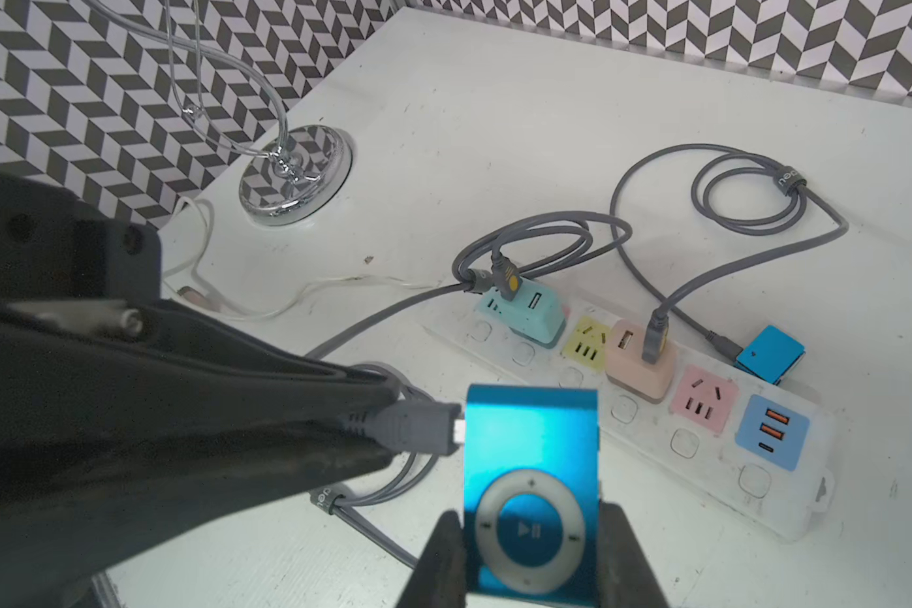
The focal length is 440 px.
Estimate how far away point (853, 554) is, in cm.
25.8
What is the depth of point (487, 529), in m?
0.093
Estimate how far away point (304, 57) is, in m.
0.686
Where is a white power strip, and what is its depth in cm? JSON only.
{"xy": [773, 495], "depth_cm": 26.0}
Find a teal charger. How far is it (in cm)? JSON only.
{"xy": [533, 315], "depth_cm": 30.8}
